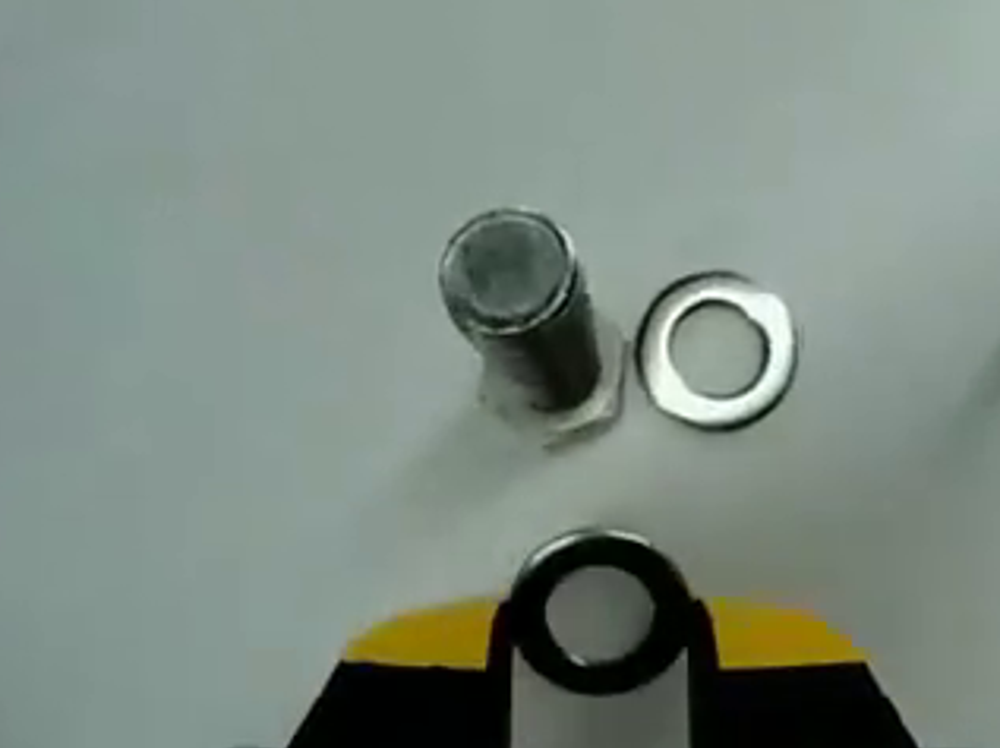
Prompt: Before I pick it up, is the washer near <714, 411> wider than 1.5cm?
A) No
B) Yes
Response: B) Yes

